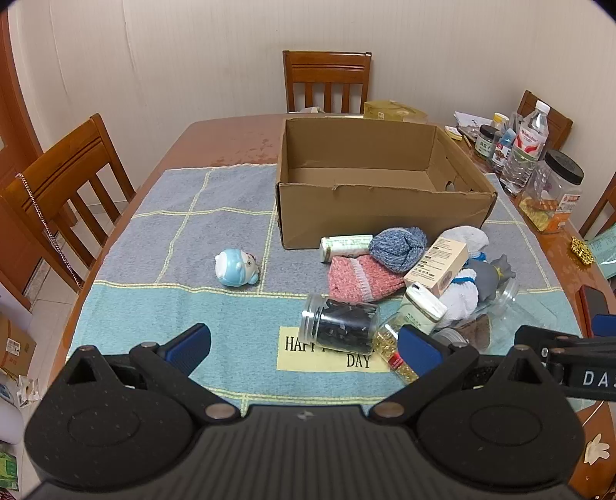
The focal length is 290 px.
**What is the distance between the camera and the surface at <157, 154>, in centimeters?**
Roughly 136.9 cm.

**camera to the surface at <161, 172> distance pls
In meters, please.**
Roughly 0.550 m.

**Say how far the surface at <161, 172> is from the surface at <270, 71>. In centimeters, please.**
Roughly 86.5 cm.

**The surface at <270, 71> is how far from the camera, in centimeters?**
Roughly 109.1 cm.

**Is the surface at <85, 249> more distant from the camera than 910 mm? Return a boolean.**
False

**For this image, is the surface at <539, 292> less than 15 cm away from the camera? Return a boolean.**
False

